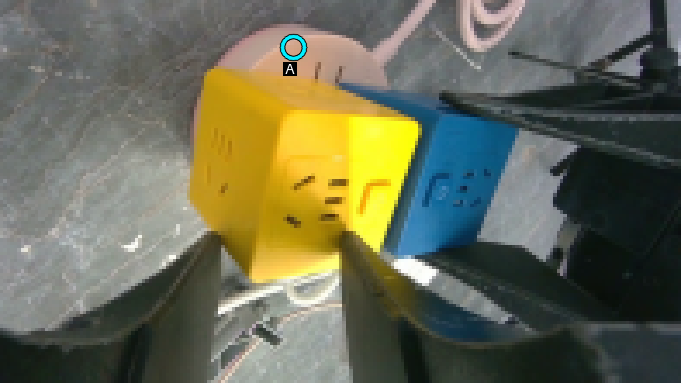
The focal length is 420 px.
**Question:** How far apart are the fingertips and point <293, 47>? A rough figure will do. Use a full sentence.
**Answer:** From the end effector fingertips to point <293, 47> it is 79 mm.

